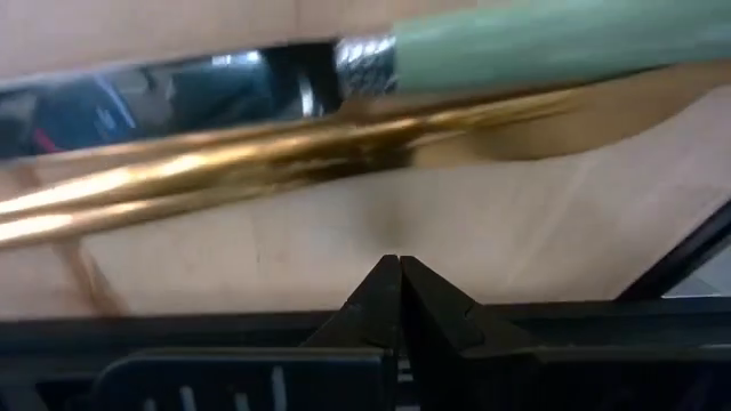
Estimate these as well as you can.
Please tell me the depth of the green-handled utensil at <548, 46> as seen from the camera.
7.0 centimeters

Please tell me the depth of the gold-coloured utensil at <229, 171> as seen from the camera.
8.4 centimeters

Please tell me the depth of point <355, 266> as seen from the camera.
11.4 centimeters

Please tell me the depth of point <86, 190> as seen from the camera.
8.5 centimeters

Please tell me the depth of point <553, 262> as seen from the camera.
12.2 centimeters

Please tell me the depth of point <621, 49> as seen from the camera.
7.2 centimeters

